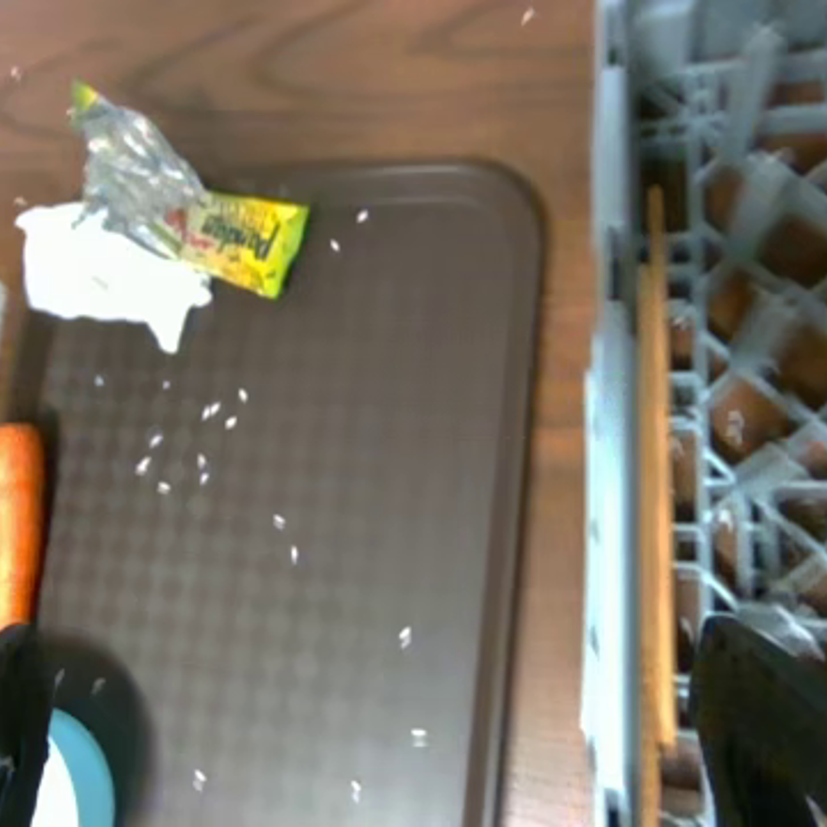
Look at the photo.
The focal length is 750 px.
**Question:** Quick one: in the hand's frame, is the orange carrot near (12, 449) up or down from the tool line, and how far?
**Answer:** Down: 11.7 cm

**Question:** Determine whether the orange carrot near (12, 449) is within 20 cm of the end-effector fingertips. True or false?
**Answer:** False

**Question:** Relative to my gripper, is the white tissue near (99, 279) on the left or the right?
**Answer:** left

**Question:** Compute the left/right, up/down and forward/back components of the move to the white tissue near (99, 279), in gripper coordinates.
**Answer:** Left: 16.1 cm / down: 3.7 cm / forward: 34.6 cm

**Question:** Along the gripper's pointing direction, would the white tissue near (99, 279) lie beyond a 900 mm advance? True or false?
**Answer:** False

